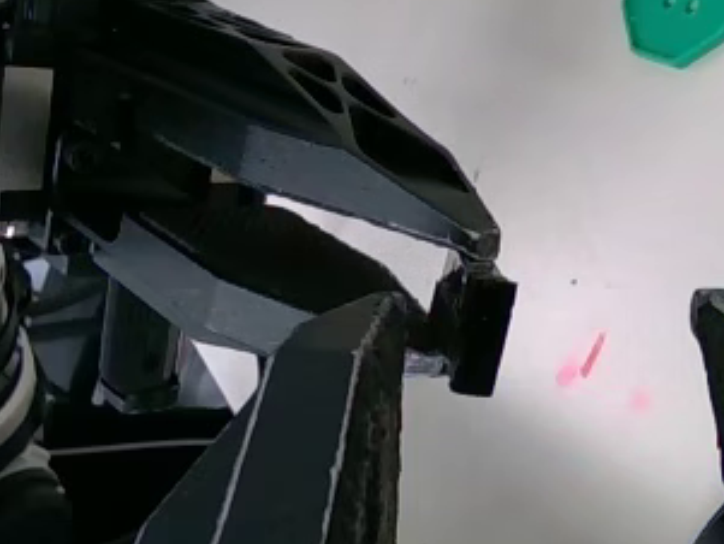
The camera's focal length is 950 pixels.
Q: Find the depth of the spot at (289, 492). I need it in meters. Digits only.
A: 0.065
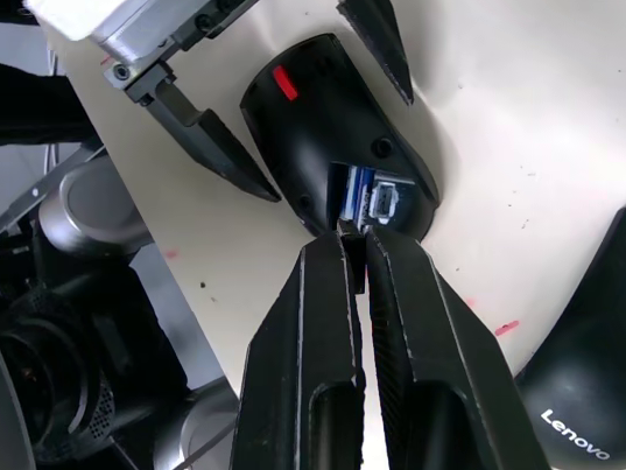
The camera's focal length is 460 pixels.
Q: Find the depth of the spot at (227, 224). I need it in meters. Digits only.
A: 0.234
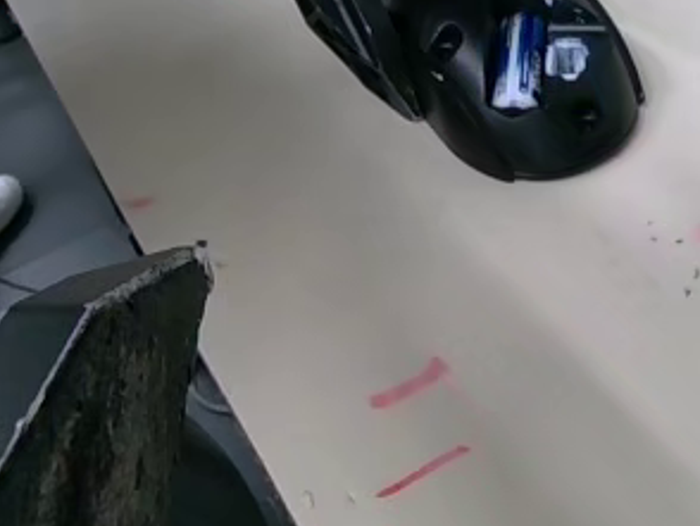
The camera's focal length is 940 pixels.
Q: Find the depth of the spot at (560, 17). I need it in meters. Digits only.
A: 0.252
